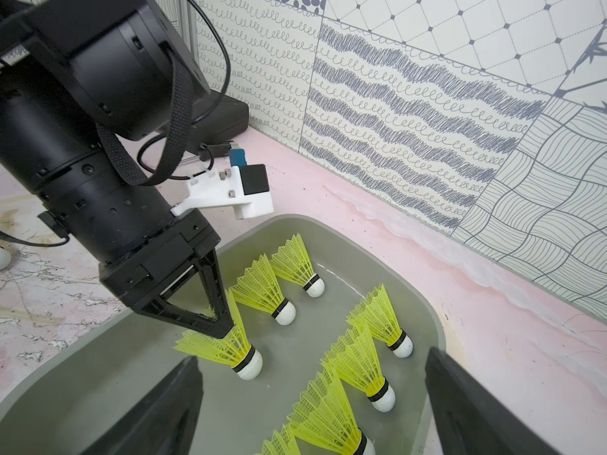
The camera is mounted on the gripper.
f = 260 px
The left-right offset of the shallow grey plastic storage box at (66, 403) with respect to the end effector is 20.0 cm to the left.
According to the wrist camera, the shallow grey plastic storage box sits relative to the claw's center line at 12.6 cm down.
